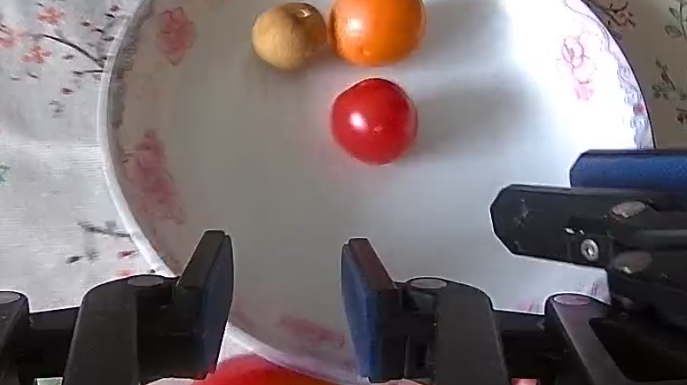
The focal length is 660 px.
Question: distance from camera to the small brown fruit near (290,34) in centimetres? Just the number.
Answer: 22.5

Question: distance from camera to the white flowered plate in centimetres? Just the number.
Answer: 24.3

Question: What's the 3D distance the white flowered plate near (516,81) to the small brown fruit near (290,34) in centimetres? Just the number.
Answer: 8.9

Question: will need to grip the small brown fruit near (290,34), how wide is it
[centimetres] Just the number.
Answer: 2.7

